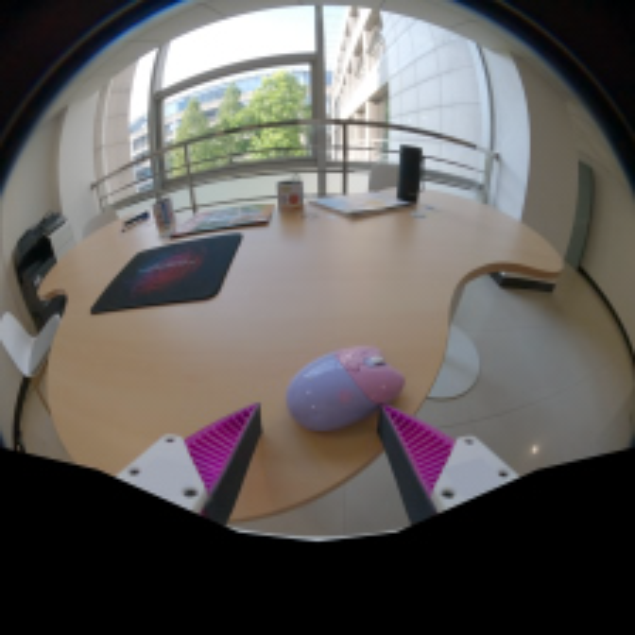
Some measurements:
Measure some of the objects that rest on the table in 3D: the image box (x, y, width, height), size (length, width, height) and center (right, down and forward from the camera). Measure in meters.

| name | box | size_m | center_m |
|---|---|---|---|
| purple computer mouse | [286, 346, 119, 85] | [0.090, 0.056, 0.037] | [0.021, 0.061, 0.196] |

